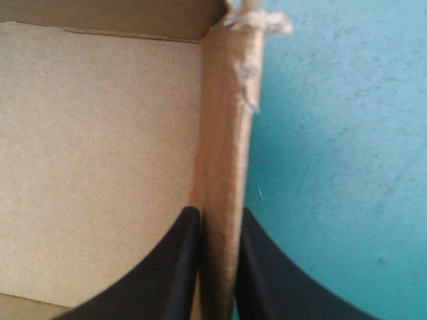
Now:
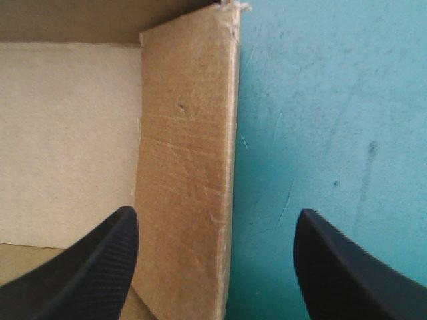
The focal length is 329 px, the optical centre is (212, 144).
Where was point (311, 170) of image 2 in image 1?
[350, 238]
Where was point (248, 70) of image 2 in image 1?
[276, 85]
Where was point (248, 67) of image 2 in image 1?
[277, 81]
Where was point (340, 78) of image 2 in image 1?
[417, 114]
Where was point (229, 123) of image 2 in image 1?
moved
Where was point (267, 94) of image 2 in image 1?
[301, 125]
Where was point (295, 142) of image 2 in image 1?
[332, 198]
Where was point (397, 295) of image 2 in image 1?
on the gripper
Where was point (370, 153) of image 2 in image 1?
out of view
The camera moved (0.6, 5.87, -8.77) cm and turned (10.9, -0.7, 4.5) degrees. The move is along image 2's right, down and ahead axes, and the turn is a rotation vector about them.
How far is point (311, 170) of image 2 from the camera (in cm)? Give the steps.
In image 1: (350, 238)
Lens distortion: small
With the camera's turn undone = (350, 238) rotated by (-10.9, 0.7, -4.5) degrees = (375, 299)
Disparity in y = 299 - 170 = 129 px
Pixels from centre = 299 - 144 = 155 px
Depth = (focal length × move down - pixels from centre × move ahead) / disparity = (329 × 5.87 - 155 × (-8.77)) / 129 = (1931.23 - (-1359.35)) / 129 = 3290.58 / 129 = 25.5 cm
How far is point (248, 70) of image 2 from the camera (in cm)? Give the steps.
In image 1: (276, 85)
Lens distortion: small
With the camera's turn undone = (276, 85) rotated by (-10.9, 0.7, -4.5) degrees = (277, 143)
Disparity in y = 143 - 70 = 73 px
Pixels from centre = 143 - 144 = -1 px
Depth = (focal length × move down - pixels from centre × move ahead) / disparity = (329 × 5.87 - (-1) × (-8.77)) / 73 = (1931.23 - 8.77) / 73 = 1922.46 / 73 = 26.3 cm
